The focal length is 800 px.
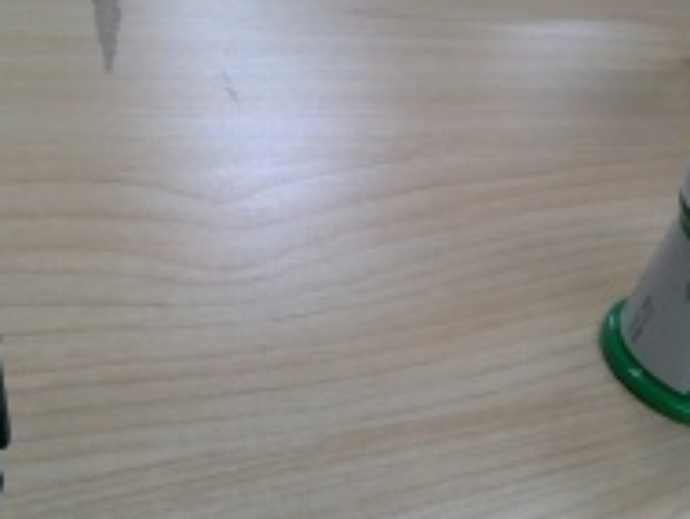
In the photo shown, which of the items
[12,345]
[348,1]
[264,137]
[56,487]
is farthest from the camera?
[348,1]

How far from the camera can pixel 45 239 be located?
17.6 cm

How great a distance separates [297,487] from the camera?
0.14 metres

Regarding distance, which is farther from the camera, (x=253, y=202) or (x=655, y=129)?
(x=655, y=129)

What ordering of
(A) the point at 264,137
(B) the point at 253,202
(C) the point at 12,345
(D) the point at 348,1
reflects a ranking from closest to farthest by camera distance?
(C) the point at 12,345 < (B) the point at 253,202 < (A) the point at 264,137 < (D) the point at 348,1

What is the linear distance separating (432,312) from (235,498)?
0.219ft

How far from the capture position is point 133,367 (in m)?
0.15

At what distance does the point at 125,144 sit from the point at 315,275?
0.219 ft

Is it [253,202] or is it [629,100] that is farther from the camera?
[629,100]

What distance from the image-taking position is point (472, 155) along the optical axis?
9.31 inches

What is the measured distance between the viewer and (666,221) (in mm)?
229

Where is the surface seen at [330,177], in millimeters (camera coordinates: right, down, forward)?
(-4, -22, 215)

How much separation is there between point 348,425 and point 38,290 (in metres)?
0.07

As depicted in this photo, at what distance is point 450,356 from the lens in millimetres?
172

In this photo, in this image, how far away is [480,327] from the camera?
0.18 metres

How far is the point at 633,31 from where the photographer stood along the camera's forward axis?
33.5 centimetres

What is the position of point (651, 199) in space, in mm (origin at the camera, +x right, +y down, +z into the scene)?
(89, -17, 236)

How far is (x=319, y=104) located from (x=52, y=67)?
8.0cm

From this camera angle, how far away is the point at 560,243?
0.21m

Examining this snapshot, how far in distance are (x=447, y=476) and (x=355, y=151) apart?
107 millimetres

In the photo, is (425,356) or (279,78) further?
(279,78)

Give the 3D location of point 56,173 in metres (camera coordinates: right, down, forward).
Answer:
(-0.072, -0.021, 0.195)

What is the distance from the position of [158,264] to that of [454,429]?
0.07m
